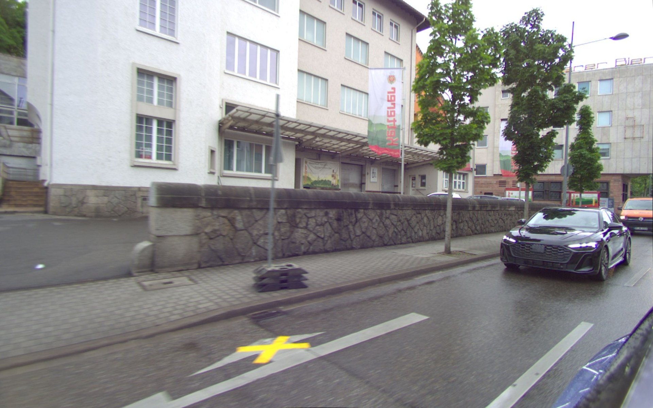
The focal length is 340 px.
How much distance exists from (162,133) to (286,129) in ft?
21.4

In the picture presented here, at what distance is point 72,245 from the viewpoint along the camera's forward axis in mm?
7563

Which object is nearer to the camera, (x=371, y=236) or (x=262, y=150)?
(x=371, y=236)

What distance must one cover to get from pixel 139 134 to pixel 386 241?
11491mm

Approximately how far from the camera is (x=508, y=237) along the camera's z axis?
25.3 ft

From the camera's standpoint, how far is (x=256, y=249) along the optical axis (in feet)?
24.3

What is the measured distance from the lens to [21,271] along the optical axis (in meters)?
5.69

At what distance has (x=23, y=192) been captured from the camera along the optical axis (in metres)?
15.6

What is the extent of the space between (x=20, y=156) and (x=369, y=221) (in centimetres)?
3219

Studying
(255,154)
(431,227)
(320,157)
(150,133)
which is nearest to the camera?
(431,227)

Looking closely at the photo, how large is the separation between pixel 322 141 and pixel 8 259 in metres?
18.4

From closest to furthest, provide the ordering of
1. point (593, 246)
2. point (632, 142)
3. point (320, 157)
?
point (593, 246), point (320, 157), point (632, 142)

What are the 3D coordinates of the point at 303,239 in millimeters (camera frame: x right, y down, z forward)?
(-441, 930, 8221)

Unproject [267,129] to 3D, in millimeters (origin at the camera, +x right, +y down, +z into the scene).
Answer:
(-3193, -3963, 19652)

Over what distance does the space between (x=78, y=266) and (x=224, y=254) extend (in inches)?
100

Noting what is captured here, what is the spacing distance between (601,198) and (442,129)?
114ft

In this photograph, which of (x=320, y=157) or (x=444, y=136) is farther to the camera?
(x=320, y=157)

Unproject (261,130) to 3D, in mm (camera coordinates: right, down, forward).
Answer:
(-3531, -3907, 19556)

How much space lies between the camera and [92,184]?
1309 cm

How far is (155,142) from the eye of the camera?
14.7m

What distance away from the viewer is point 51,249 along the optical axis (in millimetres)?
7123

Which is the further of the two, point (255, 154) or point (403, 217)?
point (255, 154)

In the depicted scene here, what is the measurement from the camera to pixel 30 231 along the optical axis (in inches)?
363
